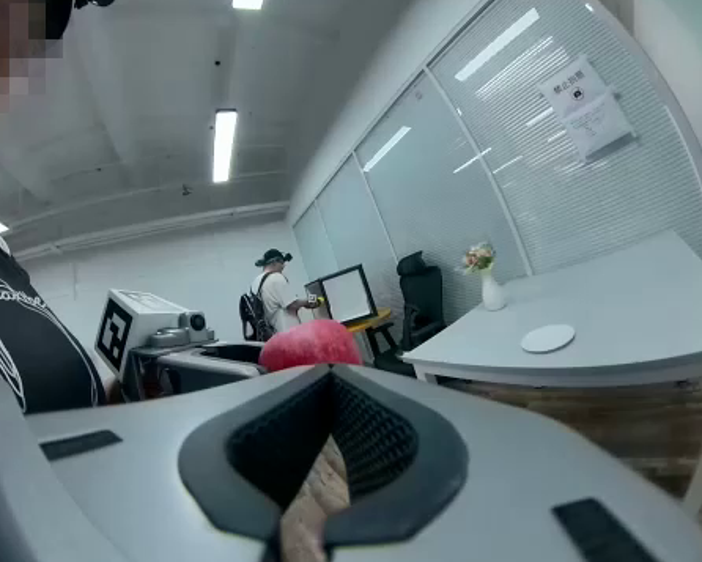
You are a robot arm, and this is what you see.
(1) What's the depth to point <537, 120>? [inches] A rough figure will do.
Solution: 39
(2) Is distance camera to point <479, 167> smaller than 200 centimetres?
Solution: Yes
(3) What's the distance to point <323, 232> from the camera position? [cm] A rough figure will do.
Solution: 333
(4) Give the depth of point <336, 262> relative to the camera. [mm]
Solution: 3273
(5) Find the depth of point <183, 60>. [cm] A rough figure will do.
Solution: 157
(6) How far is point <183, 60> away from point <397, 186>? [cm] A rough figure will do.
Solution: 274
